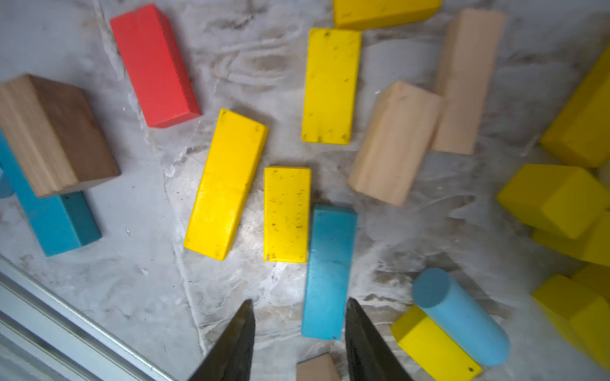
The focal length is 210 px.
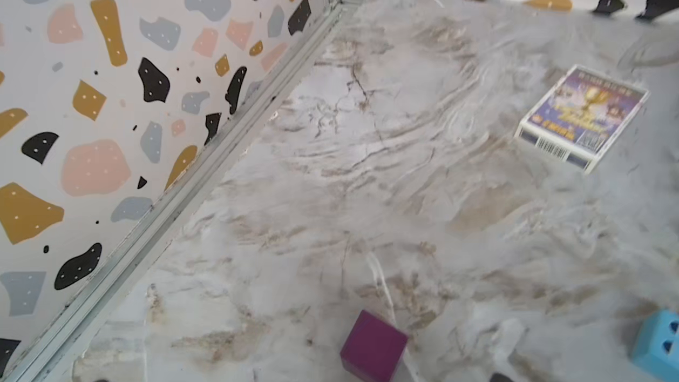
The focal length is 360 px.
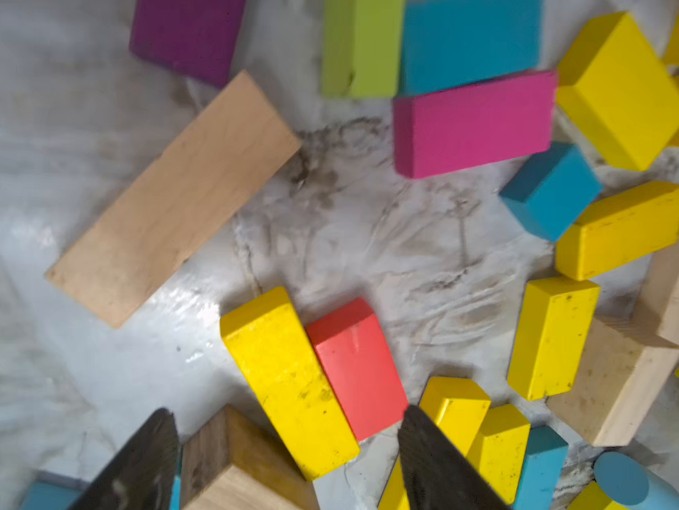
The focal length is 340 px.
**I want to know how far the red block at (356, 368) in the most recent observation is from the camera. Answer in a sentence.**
The red block at (356, 368) in the most recent observation sits 15.0 cm from the camera.

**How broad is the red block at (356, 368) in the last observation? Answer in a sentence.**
Side to side, the width of the red block at (356, 368) in the last observation is about 2.9 cm.

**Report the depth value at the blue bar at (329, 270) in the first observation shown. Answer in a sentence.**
Relative to the camera, the blue bar at (329, 270) in the first observation shown sits at a depth of 14.5 cm.

